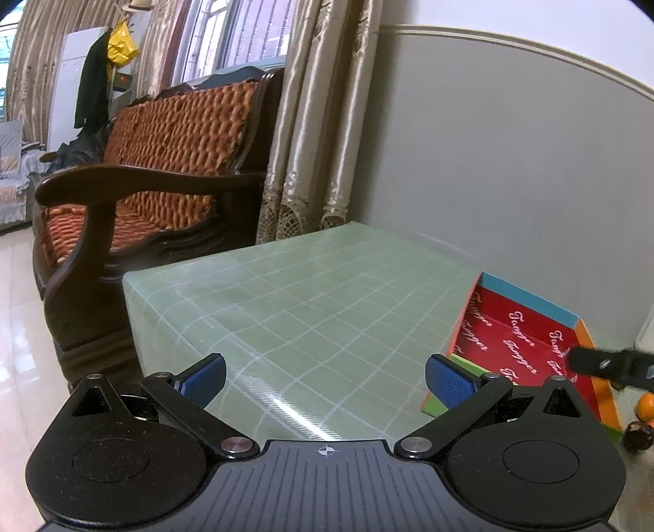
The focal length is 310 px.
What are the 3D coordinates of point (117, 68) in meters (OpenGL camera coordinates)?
(-1.440, 1.468, -1.326)

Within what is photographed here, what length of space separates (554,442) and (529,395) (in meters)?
0.028

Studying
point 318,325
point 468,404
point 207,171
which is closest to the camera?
point 468,404

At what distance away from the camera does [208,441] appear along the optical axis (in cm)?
6.0

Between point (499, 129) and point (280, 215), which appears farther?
point (280, 215)

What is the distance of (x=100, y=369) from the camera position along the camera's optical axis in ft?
1.779

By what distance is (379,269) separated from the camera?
0.461 meters

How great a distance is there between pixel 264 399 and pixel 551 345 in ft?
1.239

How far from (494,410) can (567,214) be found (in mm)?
619

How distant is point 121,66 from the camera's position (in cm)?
133.2

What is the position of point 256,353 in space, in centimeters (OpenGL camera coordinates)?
(-5.6, -5.6, -23.3)

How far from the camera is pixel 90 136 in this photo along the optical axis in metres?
1.306

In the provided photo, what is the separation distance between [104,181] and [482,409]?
1.996 feet

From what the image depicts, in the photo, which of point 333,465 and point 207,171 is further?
point 207,171

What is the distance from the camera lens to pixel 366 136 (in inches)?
27.54

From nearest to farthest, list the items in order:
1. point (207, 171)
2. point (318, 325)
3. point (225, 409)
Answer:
point (225, 409) < point (318, 325) < point (207, 171)

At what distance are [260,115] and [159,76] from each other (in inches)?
45.98

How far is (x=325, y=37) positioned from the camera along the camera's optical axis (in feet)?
1.724

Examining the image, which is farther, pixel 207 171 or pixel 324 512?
pixel 207 171

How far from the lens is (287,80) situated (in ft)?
1.945

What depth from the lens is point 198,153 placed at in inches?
31.79

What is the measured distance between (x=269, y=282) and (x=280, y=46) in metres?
1.215

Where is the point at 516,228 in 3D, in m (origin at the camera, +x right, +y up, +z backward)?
(0.399, 0.115, -0.548)
